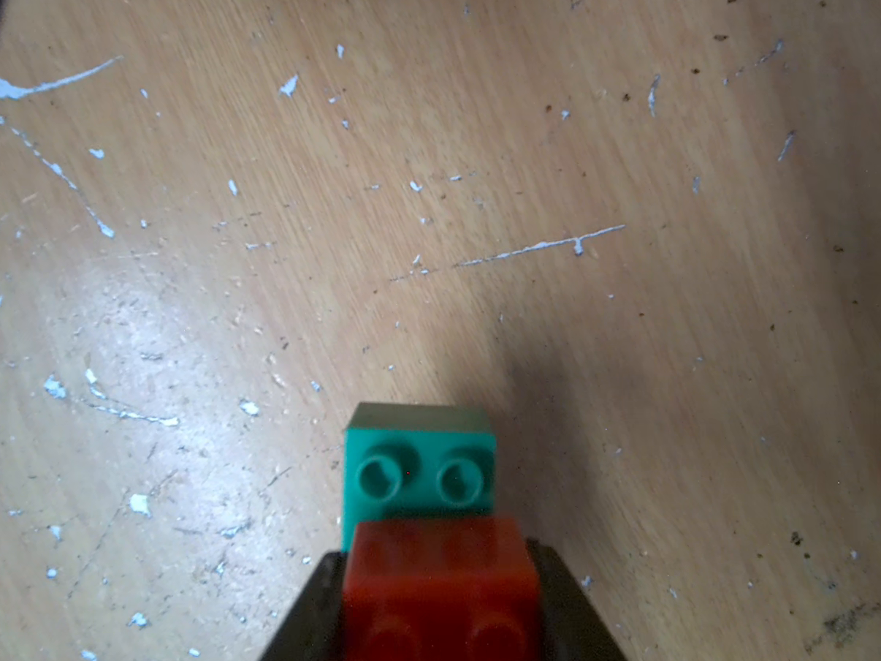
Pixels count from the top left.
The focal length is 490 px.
I'd like the distance from the camera to the green toy block. Answer: Approximately 3.8 inches.
Aligning with the green toy block. Lateral correction? Vertical correction? Answer: Left: 0.0 inches / up: 0.8 inches.
